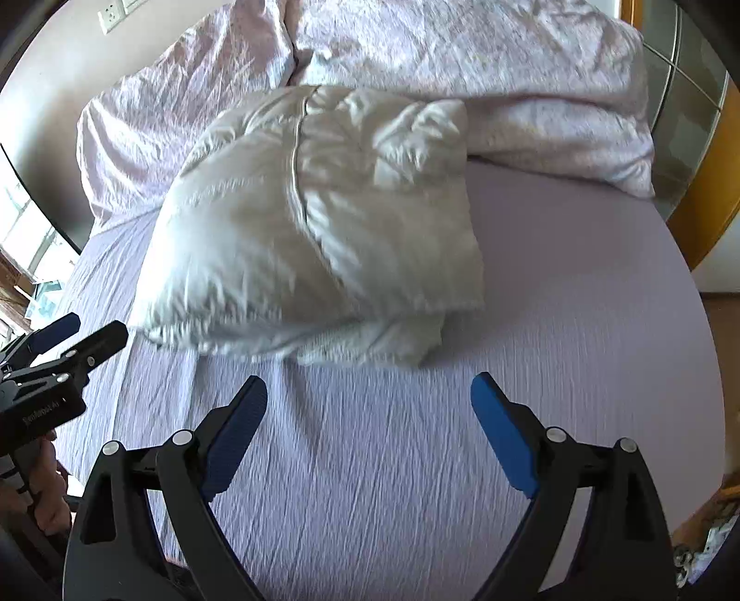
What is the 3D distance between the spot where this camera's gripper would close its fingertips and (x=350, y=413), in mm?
72

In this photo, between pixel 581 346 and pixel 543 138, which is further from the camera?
pixel 543 138

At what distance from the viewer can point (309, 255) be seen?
15.0 cm

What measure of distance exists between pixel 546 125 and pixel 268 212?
1.211 feet

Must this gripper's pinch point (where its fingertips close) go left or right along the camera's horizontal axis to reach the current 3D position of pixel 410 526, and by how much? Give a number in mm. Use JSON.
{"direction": "right", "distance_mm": 25}

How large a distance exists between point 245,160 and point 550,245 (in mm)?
295

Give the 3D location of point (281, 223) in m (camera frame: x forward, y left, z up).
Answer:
(0.154, 0.050, 0.044)

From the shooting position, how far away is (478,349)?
19.9 centimetres

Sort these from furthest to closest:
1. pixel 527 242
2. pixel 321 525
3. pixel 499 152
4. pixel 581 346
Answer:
pixel 499 152
pixel 527 242
pixel 581 346
pixel 321 525

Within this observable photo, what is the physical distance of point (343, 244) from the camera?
14.9 centimetres

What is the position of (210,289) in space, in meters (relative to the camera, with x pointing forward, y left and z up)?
(0.146, 0.092, 0.006)

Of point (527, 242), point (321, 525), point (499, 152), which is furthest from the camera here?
point (499, 152)

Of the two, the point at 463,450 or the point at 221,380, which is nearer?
the point at 463,450

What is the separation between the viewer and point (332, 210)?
15.4cm

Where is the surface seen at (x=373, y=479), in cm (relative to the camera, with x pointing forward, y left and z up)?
(15.8, -0.3, -11.7)

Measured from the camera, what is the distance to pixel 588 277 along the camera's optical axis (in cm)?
22.3

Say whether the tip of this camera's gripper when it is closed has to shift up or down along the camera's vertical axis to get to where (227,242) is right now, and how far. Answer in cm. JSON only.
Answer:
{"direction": "up", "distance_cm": 6.9}

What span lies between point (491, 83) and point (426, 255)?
284 mm

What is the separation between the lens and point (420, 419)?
177 mm

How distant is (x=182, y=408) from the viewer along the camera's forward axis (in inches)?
7.69

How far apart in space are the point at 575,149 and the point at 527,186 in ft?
0.339

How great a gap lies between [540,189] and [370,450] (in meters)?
0.358

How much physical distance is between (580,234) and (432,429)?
275mm

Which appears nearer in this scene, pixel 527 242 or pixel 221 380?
pixel 221 380

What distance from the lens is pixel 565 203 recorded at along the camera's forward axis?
11.46 inches

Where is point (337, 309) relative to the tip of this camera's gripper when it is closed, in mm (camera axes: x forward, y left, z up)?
(27, 18, 31)

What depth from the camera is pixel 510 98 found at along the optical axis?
0.254 meters
